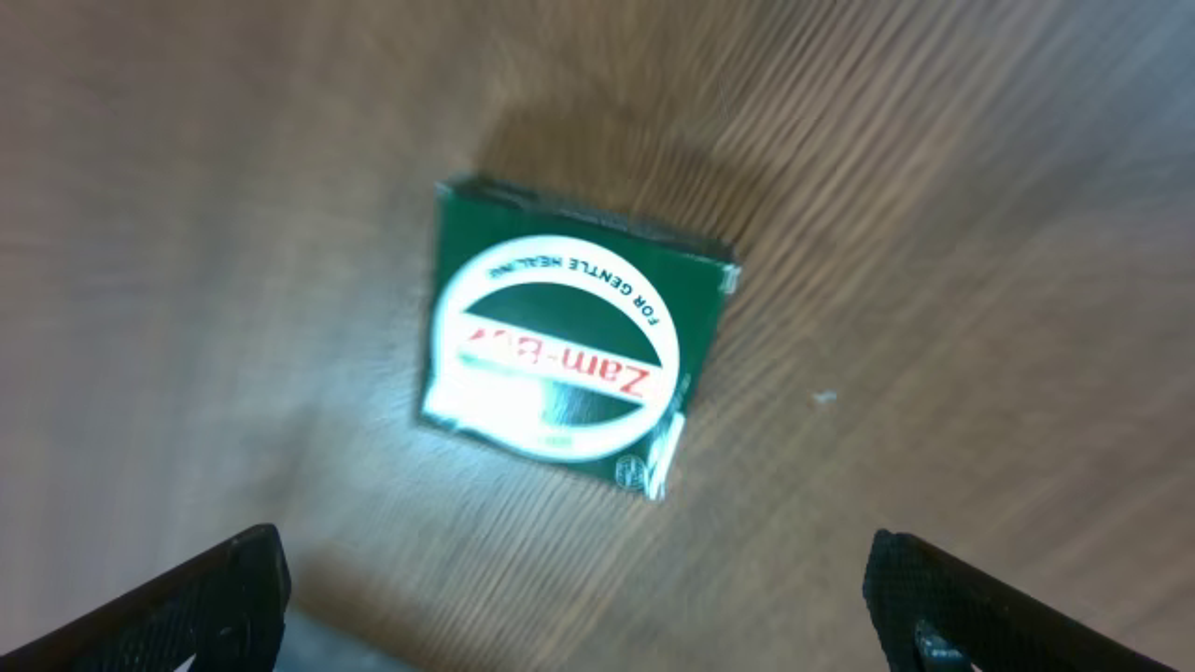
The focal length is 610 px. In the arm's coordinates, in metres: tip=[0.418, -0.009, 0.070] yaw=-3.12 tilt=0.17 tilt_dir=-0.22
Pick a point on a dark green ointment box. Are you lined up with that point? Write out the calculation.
Dark green ointment box: at (583, 295)
Spot straight below the gripper: (642, 352)
Gap right in the picture ~ -0.013 m
Gap up in the picture ~ 0.023 m
Picture right, in the arm's axes = (cos(yaw), sin(yaw)) = (cos(-3.12), sin(-3.12)) = (-1.000, -0.022)
Picture up, in the arm's axes = (-sin(yaw), cos(yaw)) = (0.022, -1.000)
Move = gap right * picture right + gap up * picture up = -0.013 * (-1.000, -0.022) + 0.023 * (0.022, -1.000) = (0.014, -0.023) m
New position = tip + move = (0.418, -0.009) + (0.014, -0.023) = (0.432, -0.032) m
Distance to move = sqrt(0.014**2 + (-0.023)**2) = 0.027 m
Lined up (within 0.02 m)? 0.027 >= 0.02, so no
